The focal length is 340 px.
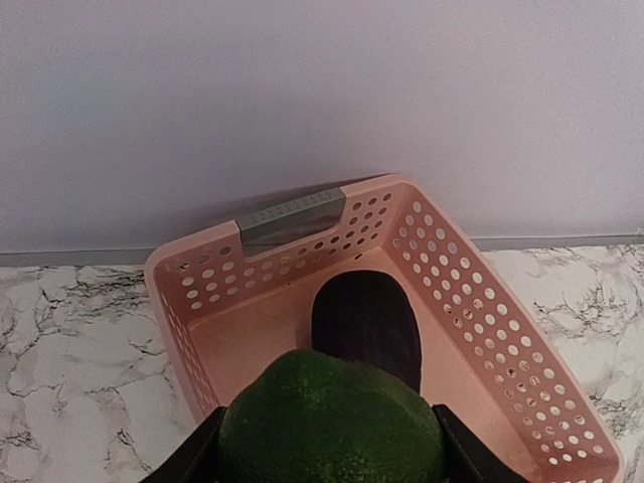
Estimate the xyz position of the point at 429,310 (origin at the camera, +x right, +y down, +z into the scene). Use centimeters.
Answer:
(8.9, 5.5, 28.6)

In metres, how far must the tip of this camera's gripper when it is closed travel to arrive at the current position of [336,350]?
0.100

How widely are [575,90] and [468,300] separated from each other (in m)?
0.212

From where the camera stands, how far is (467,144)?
0.261 m

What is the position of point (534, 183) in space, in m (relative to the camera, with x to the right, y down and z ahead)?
(0.220, -0.069, 0.312)

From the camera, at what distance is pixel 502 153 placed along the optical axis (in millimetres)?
274

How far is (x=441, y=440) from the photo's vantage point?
0.070 meters

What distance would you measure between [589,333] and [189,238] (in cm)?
41.3

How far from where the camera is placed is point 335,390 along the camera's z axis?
2.64 inches

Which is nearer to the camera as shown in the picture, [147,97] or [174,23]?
[174,23]

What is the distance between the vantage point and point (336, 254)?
0.952ft

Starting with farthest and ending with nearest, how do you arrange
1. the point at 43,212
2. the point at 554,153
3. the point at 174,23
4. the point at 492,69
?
the point at 554,153 > the point at 43,212 > the point at 492,69 > the point at 174,23

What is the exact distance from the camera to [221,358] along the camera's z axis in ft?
0.765

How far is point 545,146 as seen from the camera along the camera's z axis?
0.894 feet

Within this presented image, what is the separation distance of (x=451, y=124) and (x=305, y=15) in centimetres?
14.0

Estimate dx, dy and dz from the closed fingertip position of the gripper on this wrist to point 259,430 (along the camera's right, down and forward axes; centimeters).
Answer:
(-1.5, -1.5, -3.0)

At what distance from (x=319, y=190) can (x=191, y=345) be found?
0.510 feet

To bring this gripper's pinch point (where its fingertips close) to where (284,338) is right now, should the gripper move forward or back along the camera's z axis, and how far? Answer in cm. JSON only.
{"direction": "forward", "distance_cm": 15.9}

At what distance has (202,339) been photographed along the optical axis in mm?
239

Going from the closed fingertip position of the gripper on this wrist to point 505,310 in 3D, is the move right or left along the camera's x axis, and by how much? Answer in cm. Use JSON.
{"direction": "right", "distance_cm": 12.6}

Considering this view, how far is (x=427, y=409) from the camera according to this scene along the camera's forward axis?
0.076 metres

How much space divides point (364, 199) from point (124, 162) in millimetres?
186

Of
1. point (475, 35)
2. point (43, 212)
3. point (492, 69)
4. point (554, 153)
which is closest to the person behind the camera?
point (475, 35)

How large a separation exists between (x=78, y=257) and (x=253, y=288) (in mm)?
181

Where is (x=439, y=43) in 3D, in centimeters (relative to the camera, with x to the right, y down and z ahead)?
(7.4, -13.5, 18.9)

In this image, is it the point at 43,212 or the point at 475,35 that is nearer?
the point at 475,35

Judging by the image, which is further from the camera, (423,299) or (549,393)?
(423,299)
